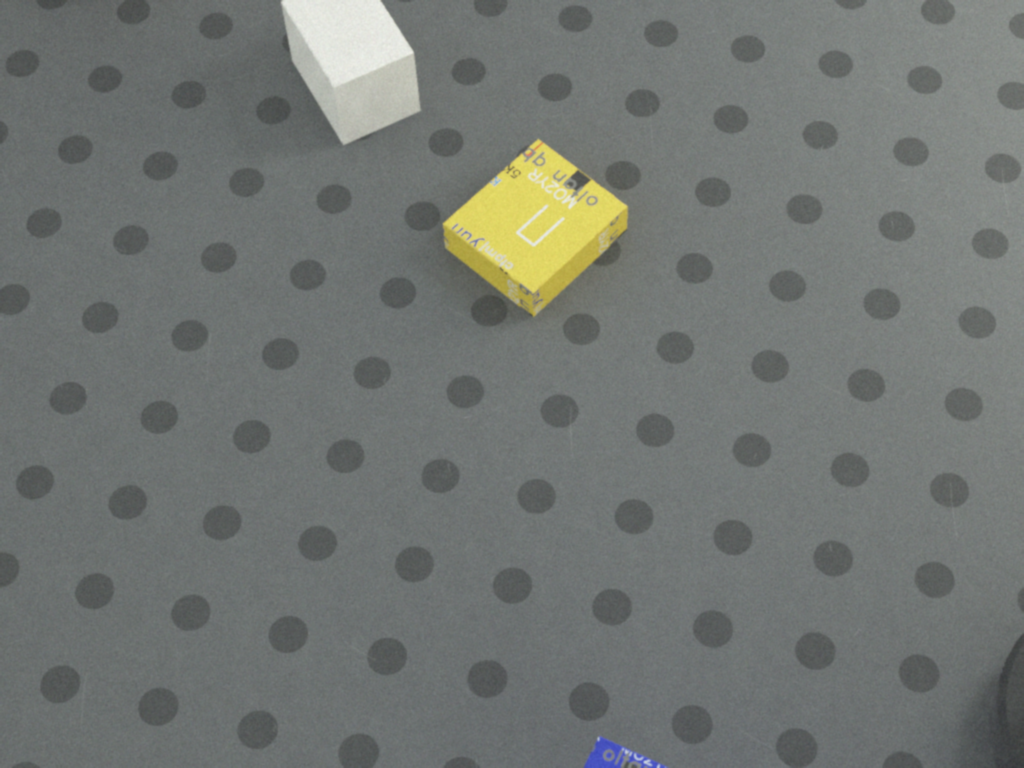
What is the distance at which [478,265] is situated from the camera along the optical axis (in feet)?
4.180

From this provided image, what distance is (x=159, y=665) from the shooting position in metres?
1.166

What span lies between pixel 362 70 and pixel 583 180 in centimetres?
15.0

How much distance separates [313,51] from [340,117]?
44 mm

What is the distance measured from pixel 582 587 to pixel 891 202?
1.050ft

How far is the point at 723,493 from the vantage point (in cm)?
120.7

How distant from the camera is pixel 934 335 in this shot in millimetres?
1253

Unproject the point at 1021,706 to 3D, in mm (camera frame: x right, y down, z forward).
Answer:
(266, 168, 1103)

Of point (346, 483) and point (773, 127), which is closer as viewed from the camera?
point (346, 483)

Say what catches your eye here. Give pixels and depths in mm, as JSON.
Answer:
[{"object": "box", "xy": [353, 63], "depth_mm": 1289}]

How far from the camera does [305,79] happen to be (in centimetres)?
135.4

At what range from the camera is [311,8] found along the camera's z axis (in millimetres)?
1311

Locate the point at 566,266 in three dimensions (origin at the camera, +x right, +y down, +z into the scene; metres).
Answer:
(0.032, -0.070, 1.258)

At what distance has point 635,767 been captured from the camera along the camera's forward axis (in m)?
0.932

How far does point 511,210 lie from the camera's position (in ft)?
4.175

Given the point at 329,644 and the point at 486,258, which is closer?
the point at 329,644

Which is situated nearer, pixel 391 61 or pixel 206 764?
pixel 206 764

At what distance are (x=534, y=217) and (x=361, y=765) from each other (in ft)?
1.135
